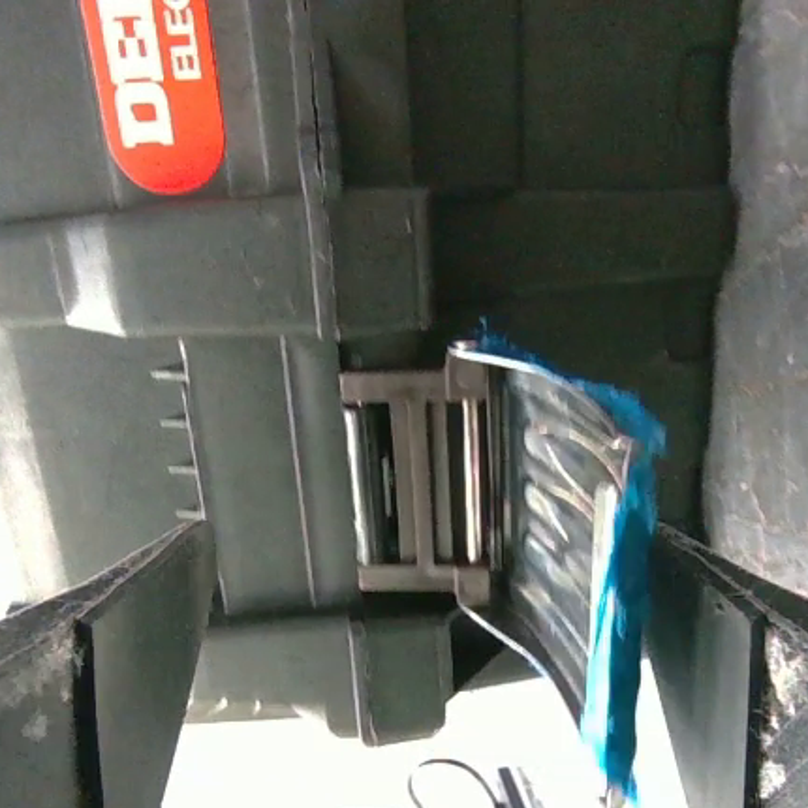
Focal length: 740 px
1. Relative to the gripper, is the red label on the left? True or false?
True
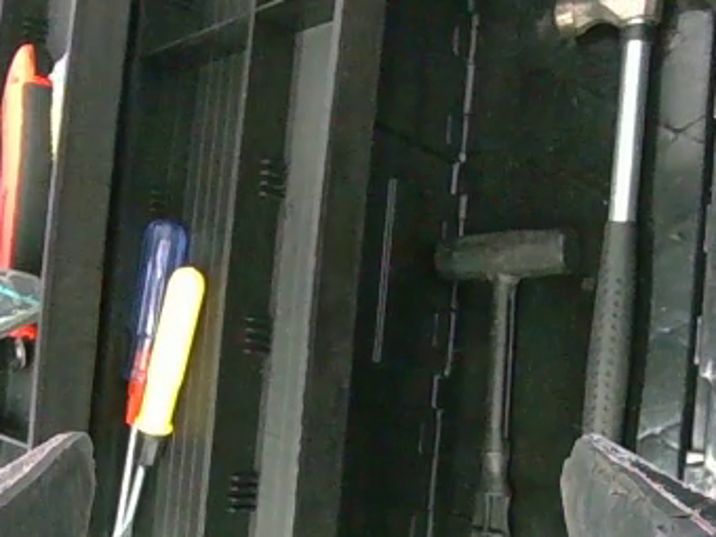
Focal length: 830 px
2. Relative to the gripper, is the yellow screwdriver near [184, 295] on the left? True or false?
True
